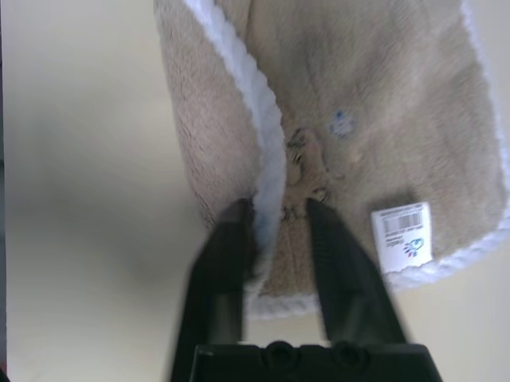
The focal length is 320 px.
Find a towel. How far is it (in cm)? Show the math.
Location: (378, 83)
Edge pixels: (186, 165), (491, 98)
Apparent size = √((491 - 186)² + (165 - 98)²) = 312 px
True size ≈ 15.5 cm
Distance = focal length · true size / apparent size = 320 · 15.5 / 312 = 15.9 cm
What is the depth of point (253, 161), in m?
0.130
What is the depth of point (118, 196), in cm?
14.9
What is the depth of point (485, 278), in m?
0.160
